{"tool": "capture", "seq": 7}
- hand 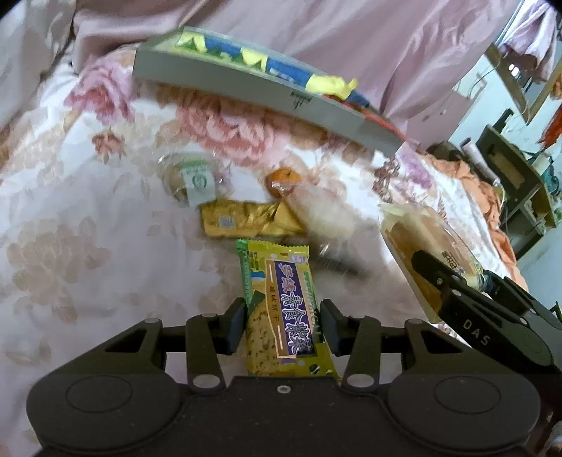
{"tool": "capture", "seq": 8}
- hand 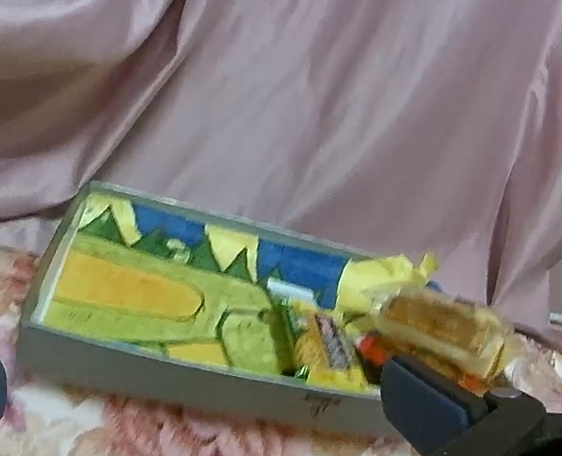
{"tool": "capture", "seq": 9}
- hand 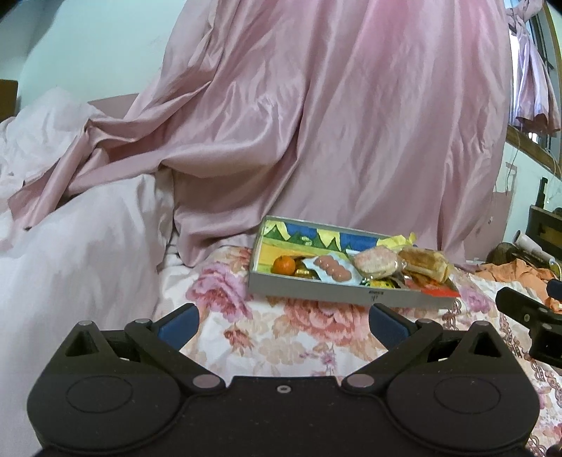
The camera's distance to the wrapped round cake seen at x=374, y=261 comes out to 40.0 cm.
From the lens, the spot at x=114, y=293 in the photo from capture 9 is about 23.1 cm away.
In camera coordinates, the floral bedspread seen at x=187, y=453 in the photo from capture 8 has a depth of 36.0 cm.
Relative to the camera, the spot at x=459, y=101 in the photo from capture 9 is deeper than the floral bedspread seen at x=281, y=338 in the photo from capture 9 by 27.3 cm.
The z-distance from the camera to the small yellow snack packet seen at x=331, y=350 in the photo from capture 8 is 40.1 cm.
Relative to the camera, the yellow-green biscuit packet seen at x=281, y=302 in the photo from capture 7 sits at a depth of 13.6 cm.
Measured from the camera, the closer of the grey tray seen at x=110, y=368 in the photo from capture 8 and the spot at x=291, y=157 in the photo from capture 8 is the grey tray seen at x=110, y=368 in the photo from capture 8.
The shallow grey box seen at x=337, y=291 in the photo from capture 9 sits 35.7 cm from the camera.
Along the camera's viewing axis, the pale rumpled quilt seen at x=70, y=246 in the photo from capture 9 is 18.4 cm out.
